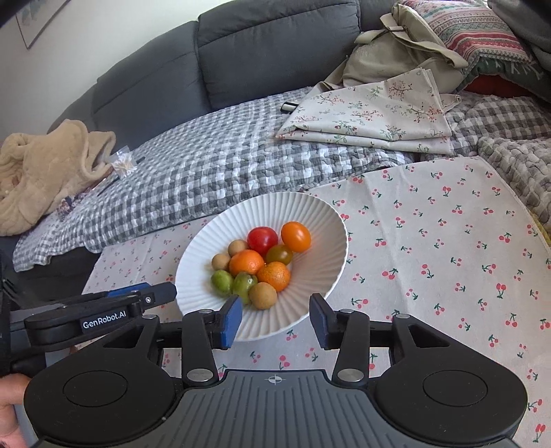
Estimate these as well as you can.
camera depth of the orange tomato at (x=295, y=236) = 29.0 centimeters
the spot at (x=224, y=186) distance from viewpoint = 43.4 centimeters
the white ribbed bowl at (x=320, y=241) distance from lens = 29.3 centimeters
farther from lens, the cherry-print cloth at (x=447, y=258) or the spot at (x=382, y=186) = The spot at (x=382, y=186)
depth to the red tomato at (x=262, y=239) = 31.3 centimeters
